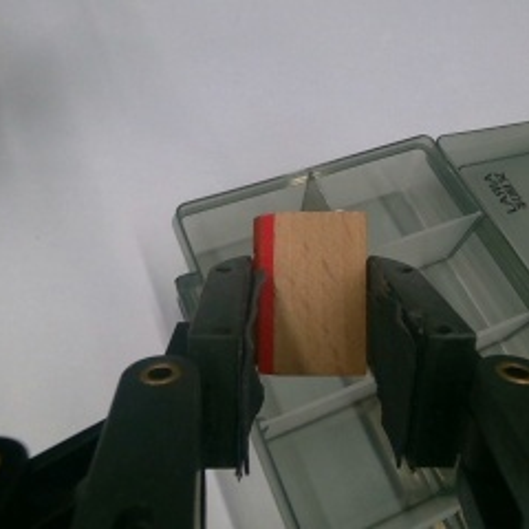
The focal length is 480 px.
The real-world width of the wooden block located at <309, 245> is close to 2.0cm.
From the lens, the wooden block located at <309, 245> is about 9.0cm away.
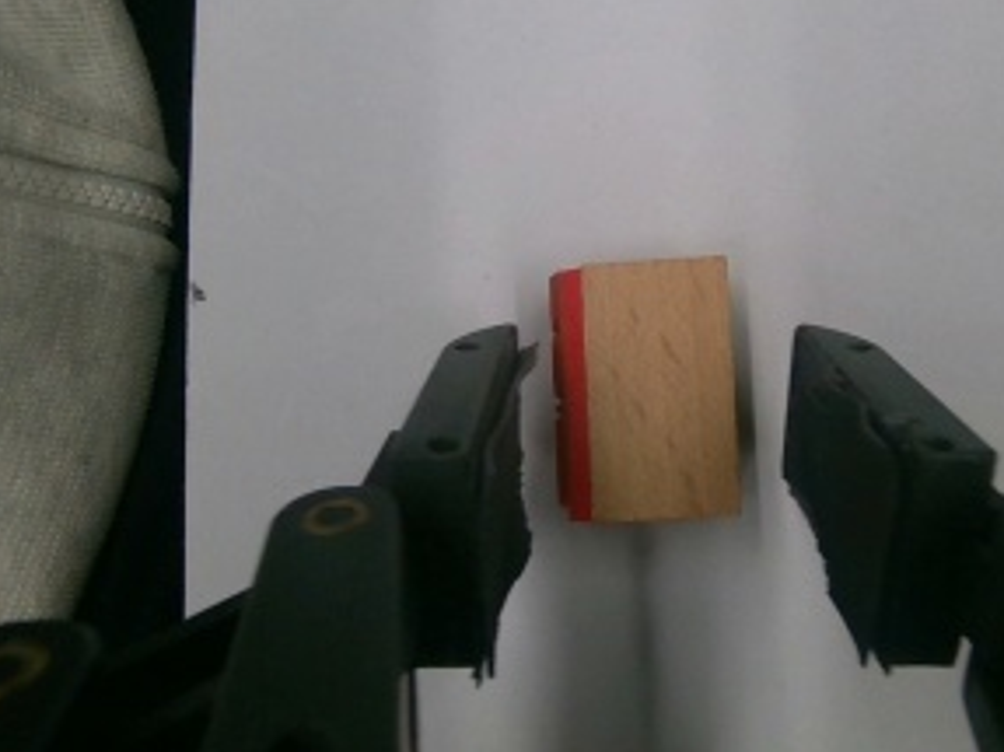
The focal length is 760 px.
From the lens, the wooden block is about 10.3cm away.
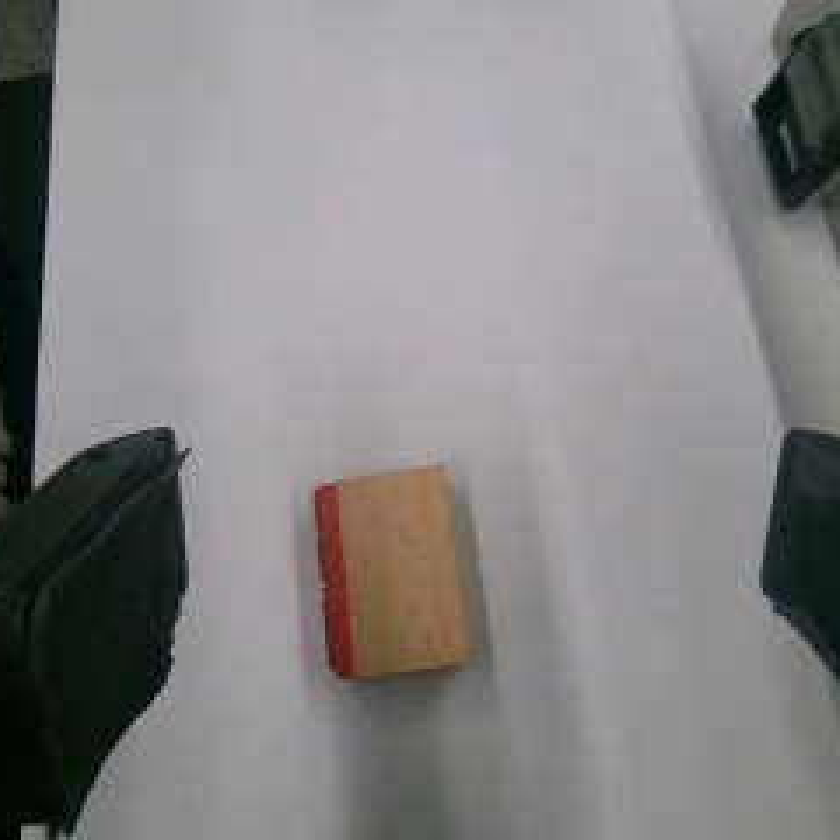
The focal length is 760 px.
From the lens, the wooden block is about 13.4cm away.
